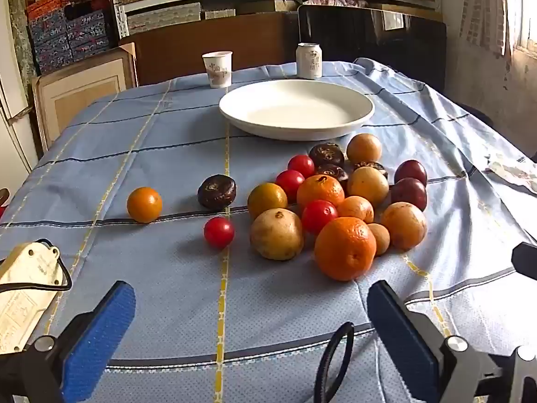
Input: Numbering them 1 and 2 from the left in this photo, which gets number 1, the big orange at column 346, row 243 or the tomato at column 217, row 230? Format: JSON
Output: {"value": "the tomato"}
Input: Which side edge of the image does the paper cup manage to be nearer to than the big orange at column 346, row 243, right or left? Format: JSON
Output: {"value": "left"}
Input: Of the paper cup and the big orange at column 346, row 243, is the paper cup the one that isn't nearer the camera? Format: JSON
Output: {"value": "yes"}
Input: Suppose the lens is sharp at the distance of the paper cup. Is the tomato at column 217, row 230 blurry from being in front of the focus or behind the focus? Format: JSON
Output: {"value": "in front of the focus"}
